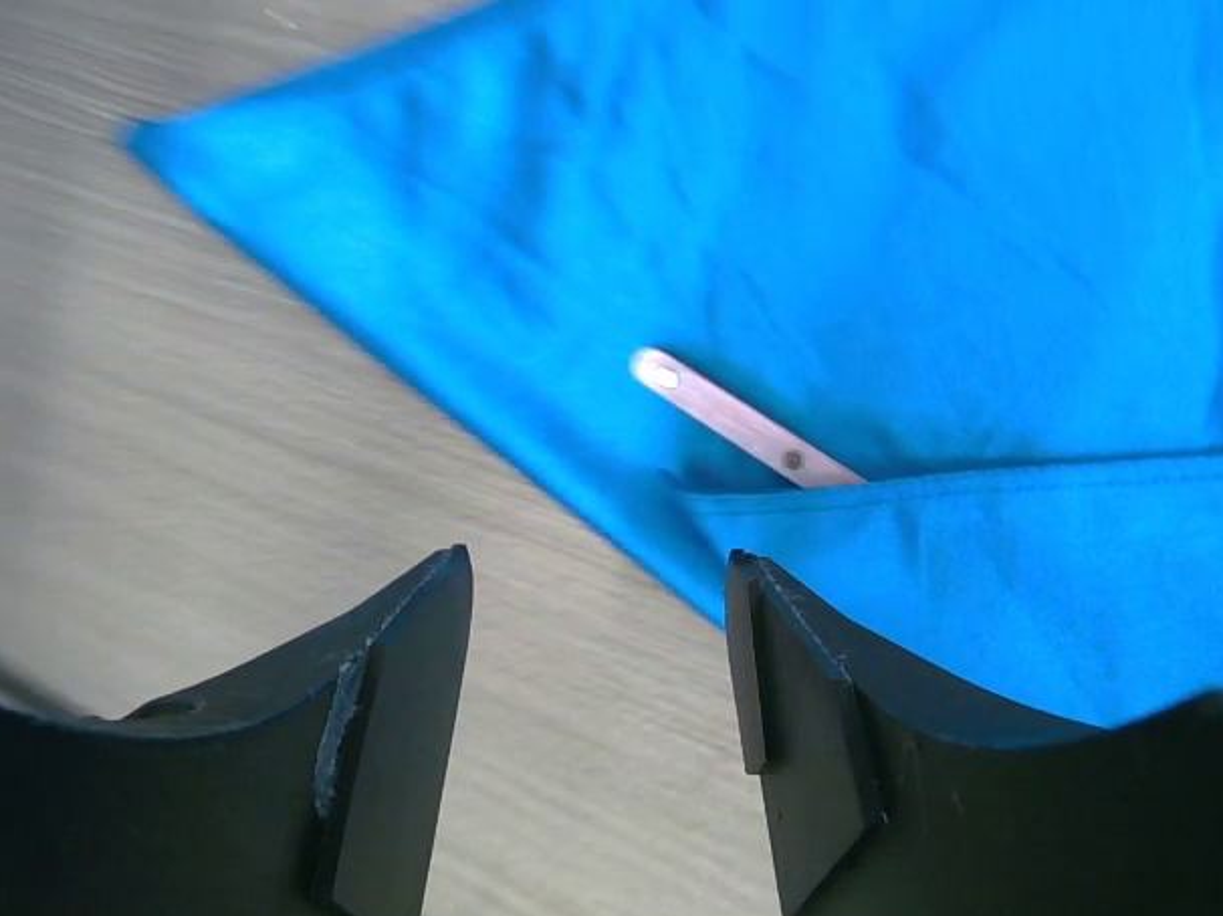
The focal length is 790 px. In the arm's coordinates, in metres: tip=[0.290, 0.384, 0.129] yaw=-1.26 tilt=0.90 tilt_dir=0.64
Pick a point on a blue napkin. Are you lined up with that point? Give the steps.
Blue napkin: pixel (949, 233)
Where the gripper would land if it went straight down: (730, 528)
Gap right in the image ≈ 0.061 m
Gap up in the image ≈ 0.086 m
Image right, in the arm's axes = (cos(yaw), sin(yaw)) = (cos(-1.26), sin(-1.26)) = (0.306, -0.952)
Image up, in the arm's axes = (-sin(yaw), cos(yaw)) = (0.952, 0.306)
Move = gap right × image right + gap up × image up = 0.061 × (0.306, -0.952) + 0.086 × (0.952, 0.306) = (0.101, -0.032) m
Target = tip + move = (0.290, 0.384) + (0.101, -0.032) = (0.391, 0.352) m
Length of the move = √(0.101² + (-0.032)²) = 0.106 m
Lined up (within 0.02 m)? 0.106 ≥ 0.02, so no
